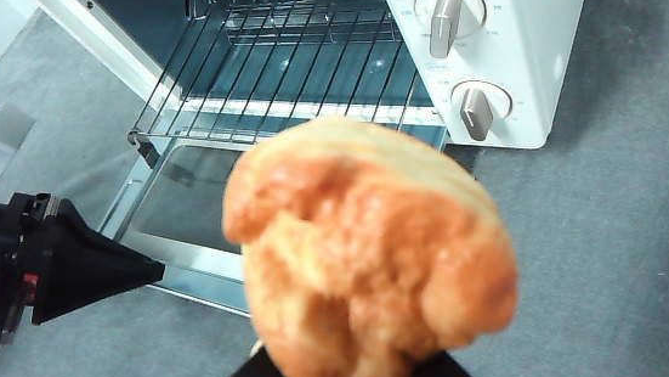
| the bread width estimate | 1.8 inches. |
